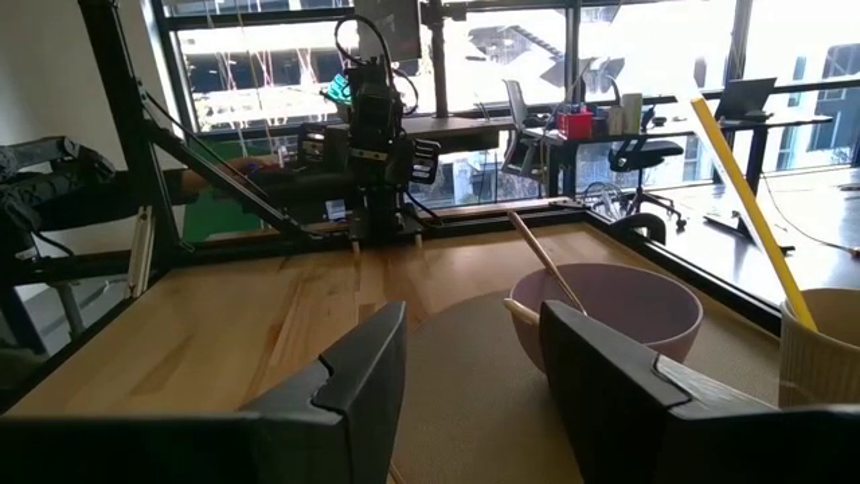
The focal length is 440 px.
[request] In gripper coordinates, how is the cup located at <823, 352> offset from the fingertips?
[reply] right: 203 mm, down: 85 mm, forward: 109 mm
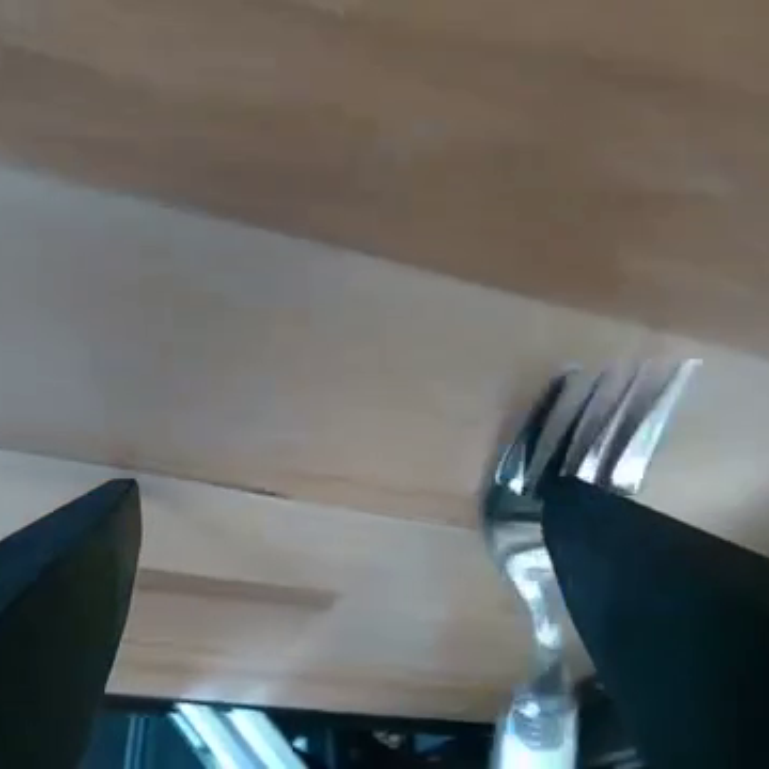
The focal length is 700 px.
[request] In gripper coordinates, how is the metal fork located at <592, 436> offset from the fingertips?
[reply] right: 41 mm, up: 7 mm, forward: 11 mm
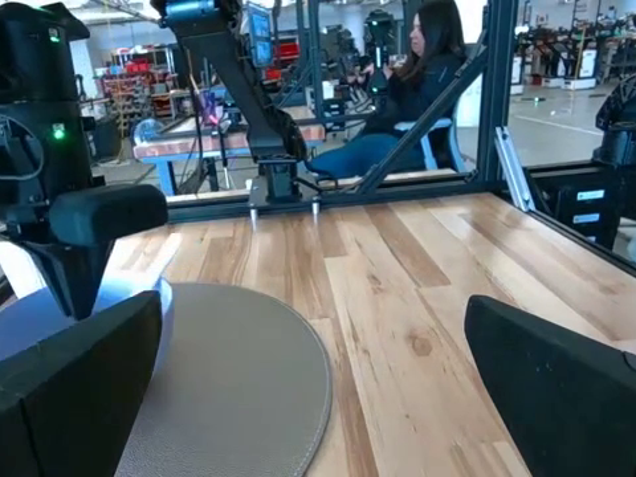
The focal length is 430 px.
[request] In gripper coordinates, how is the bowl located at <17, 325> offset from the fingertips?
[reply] left: 231 mm, down: 128 mm, forward: 210 mm
